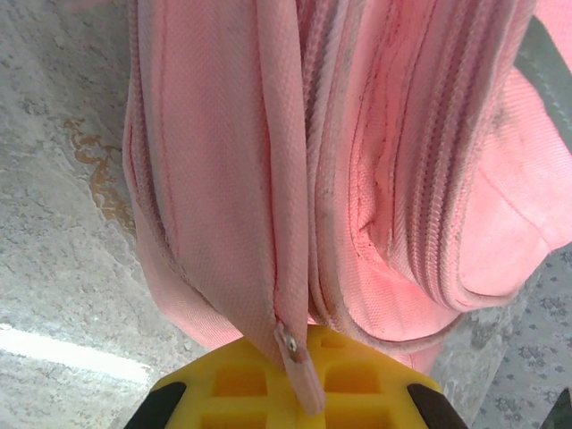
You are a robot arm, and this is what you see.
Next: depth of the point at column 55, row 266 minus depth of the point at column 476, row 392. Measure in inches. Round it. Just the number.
-19

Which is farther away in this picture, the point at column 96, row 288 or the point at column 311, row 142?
point at column 96, row 288

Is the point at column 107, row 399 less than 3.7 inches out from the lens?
no

